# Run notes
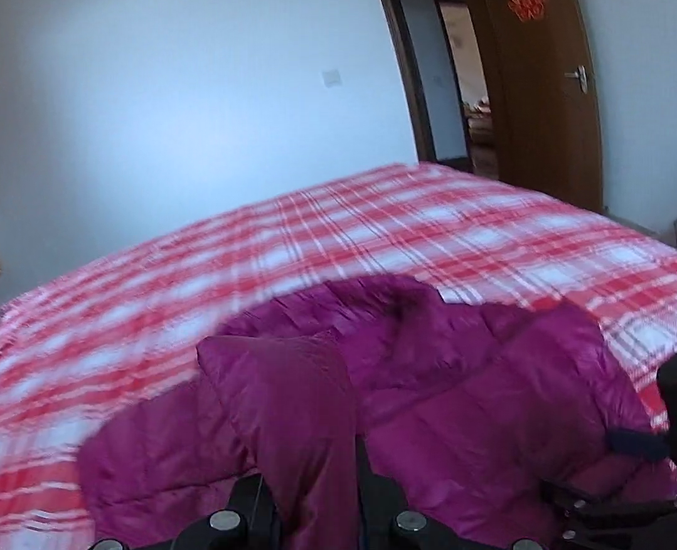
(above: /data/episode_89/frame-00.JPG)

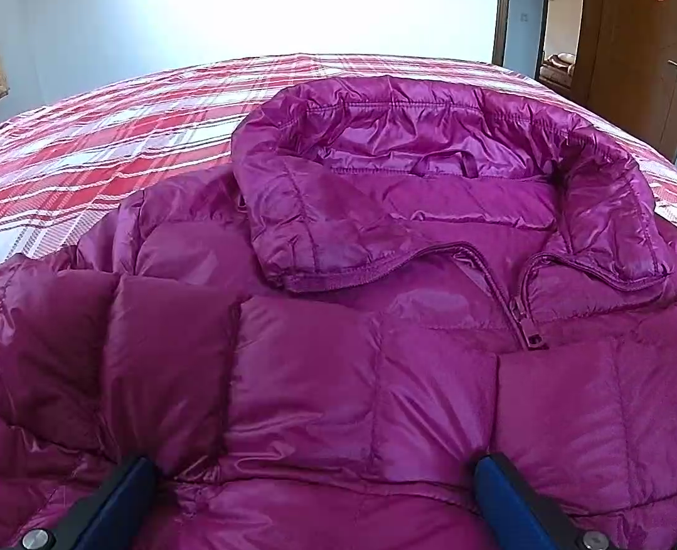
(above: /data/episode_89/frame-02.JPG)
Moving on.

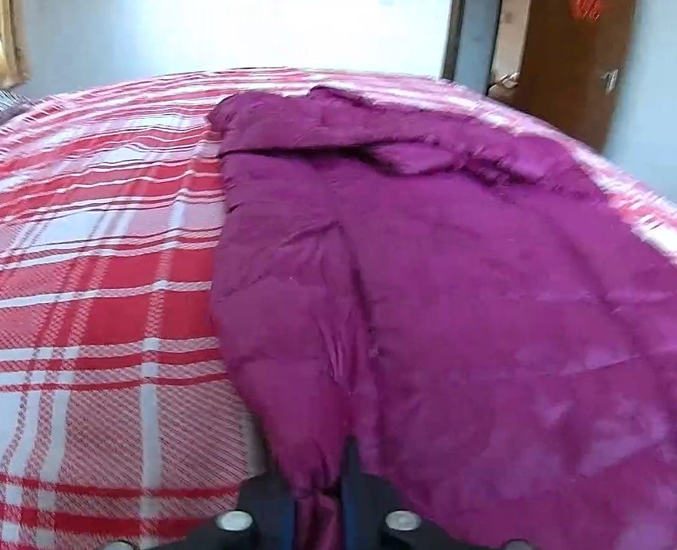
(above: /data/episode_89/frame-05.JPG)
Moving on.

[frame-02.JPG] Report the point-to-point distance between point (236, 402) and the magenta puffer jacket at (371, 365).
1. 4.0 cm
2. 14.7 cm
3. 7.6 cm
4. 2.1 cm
1
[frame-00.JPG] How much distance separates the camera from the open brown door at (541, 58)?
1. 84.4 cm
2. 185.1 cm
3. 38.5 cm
2
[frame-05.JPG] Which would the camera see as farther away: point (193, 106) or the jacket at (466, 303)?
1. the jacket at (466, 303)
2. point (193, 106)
2
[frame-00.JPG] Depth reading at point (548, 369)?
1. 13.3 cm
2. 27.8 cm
2
